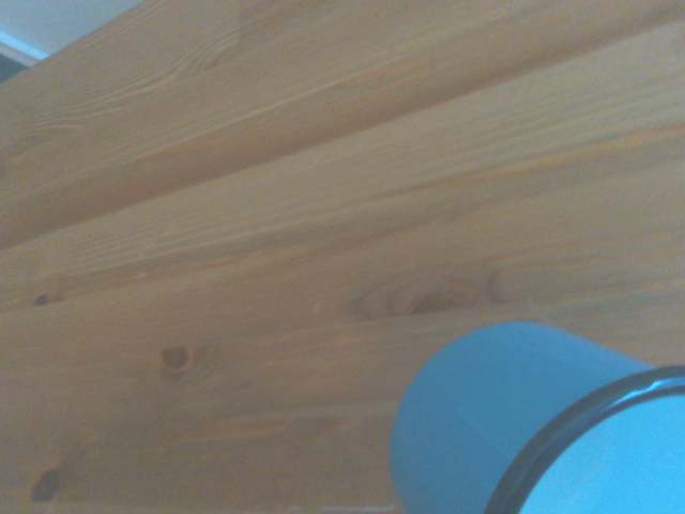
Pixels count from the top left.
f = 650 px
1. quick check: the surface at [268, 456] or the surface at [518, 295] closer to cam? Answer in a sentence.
The surface at [518, 295] is the nearer one.
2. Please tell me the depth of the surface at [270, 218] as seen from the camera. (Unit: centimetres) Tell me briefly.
39.0 centimeters or so.
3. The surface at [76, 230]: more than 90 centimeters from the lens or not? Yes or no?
no
